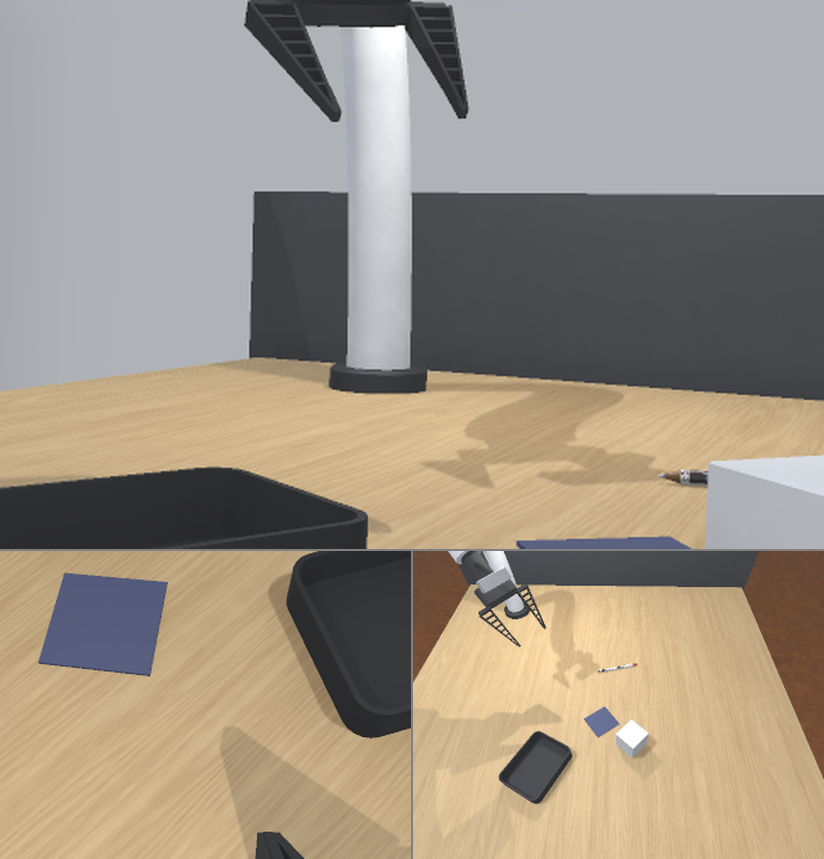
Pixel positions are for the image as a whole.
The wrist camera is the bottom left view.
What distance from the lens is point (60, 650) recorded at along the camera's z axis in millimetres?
375

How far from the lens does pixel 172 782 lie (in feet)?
1.117

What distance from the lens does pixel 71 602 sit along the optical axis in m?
0.391

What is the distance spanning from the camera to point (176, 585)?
1.316ft

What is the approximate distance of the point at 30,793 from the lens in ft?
1.101

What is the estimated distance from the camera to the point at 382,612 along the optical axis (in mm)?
389

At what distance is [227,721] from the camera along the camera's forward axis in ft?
1.173

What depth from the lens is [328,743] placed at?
0.353 metres

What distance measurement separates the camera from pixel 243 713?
0.360m

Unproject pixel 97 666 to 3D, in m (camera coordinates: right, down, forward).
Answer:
(-0.067, -0.024, 0.370)
